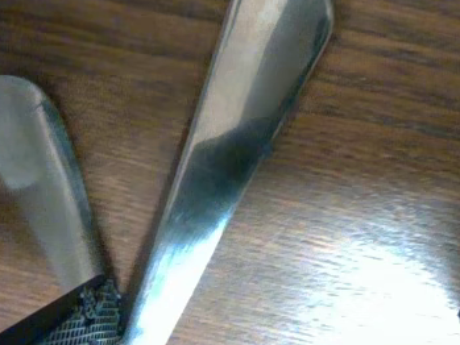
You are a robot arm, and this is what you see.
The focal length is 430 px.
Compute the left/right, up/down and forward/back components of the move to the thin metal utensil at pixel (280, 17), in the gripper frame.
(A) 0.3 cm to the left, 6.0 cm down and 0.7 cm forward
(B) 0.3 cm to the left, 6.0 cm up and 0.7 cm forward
B
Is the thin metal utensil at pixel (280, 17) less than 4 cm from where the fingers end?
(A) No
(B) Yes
A
